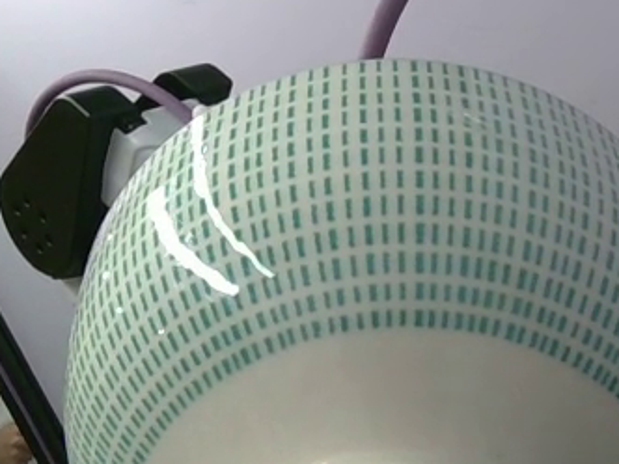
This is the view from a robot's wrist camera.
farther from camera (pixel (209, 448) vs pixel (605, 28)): pixel (605, 28)
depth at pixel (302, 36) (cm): 76.0
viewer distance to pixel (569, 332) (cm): 8.0
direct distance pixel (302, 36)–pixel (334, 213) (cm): 70.5
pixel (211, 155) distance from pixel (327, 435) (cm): 3.8
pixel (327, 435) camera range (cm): 7.7
